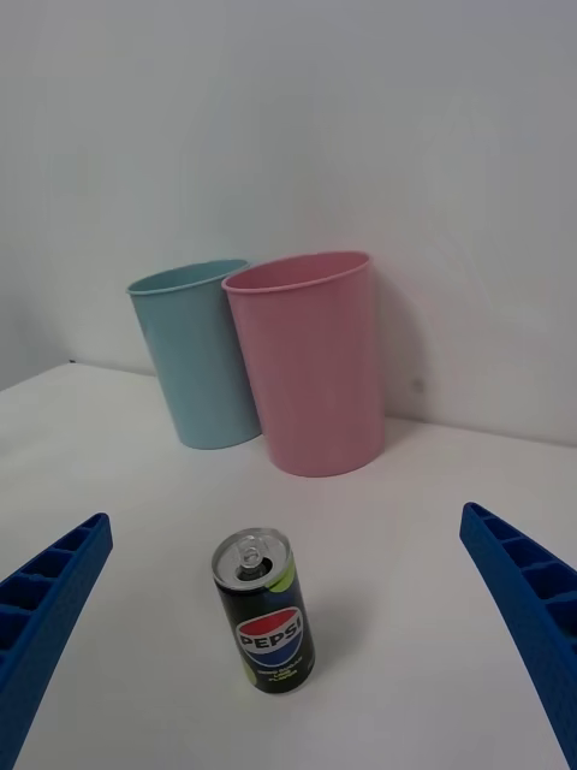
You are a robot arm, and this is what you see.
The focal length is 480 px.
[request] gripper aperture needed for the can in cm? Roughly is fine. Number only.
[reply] 5
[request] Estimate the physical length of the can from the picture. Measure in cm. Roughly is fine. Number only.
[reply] 11
